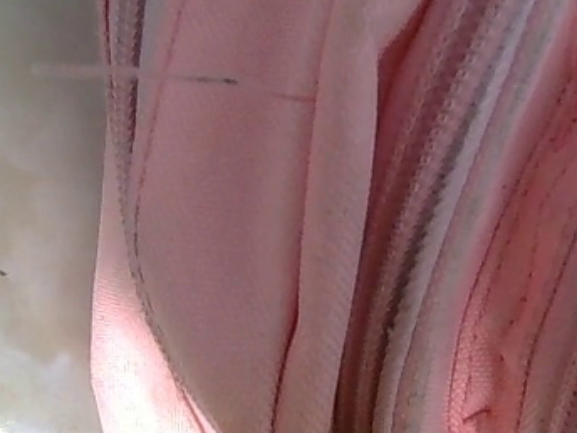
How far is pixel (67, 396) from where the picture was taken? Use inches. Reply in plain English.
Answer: Pixel (67, 396) is at a depth of 7.1 in.
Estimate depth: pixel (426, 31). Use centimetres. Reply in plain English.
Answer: Pixel (426, 31) appears at a camera distance of 8.6 cm.
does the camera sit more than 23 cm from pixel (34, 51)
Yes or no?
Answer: no
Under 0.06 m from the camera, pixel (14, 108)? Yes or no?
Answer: no
